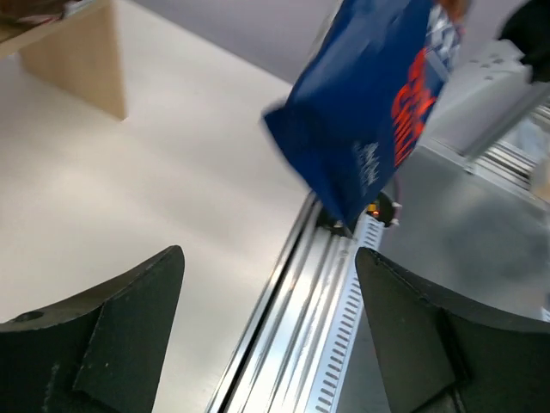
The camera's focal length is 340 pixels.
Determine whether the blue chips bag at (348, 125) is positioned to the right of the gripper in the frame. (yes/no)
Yes.
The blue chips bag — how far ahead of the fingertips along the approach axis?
2.4 cm.
